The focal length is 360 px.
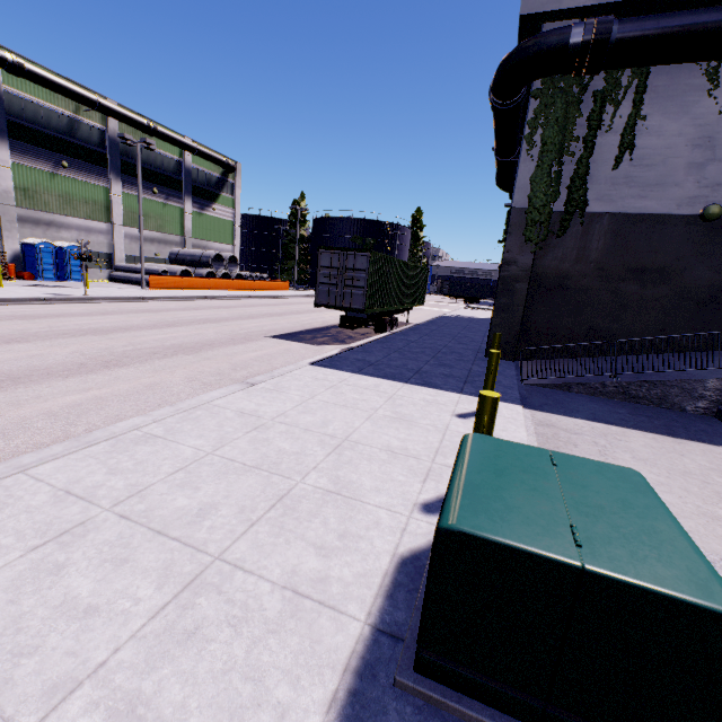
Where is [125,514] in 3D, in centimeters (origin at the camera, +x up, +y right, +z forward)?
(-137, -209, 321)

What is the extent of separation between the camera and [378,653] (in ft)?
7.32

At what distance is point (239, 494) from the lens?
3660 mm

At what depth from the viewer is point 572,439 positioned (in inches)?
239

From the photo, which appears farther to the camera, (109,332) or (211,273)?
(211,273)

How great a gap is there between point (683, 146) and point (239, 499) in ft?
47.0

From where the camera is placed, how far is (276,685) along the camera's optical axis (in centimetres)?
201

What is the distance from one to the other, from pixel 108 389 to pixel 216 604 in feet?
19.5

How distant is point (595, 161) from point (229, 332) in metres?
13.6

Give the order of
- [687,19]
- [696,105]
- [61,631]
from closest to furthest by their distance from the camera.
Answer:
[61,631] → [687,19] → [696,105]

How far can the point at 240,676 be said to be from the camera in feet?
6.67

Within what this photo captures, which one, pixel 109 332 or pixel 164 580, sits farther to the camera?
pixel 109 332

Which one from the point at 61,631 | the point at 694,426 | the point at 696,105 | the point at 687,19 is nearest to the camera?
the point at 61,631

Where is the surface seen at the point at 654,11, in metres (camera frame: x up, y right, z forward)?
(9.34, 7.86, 9.66)

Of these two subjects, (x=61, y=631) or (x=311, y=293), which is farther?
(x=311, y=293)

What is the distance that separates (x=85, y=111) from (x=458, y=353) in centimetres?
3608

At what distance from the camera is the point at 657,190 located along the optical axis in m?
10.6

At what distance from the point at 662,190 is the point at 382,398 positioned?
421 inches

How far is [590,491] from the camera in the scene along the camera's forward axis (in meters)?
2.28

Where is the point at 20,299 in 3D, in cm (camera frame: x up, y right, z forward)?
(274, -1518, 1611)

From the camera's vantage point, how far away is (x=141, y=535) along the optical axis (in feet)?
9.84

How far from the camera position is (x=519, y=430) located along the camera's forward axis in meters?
6.13

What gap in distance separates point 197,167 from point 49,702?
4748 cm
